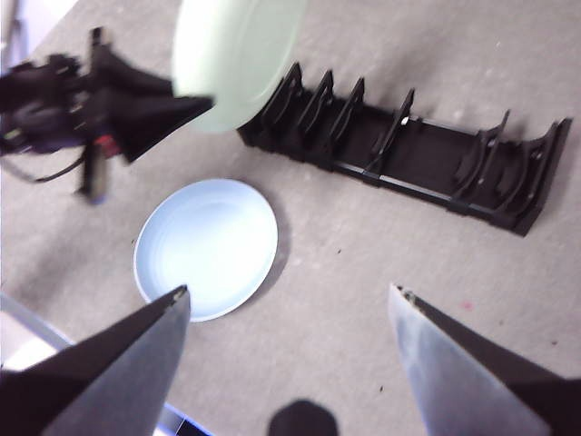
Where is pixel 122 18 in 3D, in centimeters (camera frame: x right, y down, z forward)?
(-35.3, -39.8, 82.6)

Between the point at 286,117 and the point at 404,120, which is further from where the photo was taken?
the point at 286,117

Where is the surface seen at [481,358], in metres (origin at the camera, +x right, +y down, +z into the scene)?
(0.039, 0.030, 0.088)

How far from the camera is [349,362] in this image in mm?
462

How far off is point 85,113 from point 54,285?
344 millimetres

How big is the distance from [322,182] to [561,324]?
12.71 inches

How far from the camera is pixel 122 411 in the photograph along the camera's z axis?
87 mm

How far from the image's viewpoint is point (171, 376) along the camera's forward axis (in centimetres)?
11.3

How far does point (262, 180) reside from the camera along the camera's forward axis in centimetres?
59.3

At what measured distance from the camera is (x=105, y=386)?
80mm

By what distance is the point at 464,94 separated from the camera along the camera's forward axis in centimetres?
58.0

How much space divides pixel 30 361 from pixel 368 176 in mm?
515

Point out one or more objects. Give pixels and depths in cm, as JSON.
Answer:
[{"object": "blue plate", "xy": [207, 248], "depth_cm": 56.0}, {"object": "green plate", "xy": [237, 54], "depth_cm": 37.1}, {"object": "rack", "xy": [408, 154], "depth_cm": 55.0}]

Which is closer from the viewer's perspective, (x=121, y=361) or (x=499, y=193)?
(x=121, y=361)

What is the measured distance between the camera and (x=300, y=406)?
0.43 meters

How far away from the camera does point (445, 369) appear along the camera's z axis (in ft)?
0.32

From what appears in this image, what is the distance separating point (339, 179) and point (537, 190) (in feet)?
0.78

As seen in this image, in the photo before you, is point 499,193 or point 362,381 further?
point 499,193
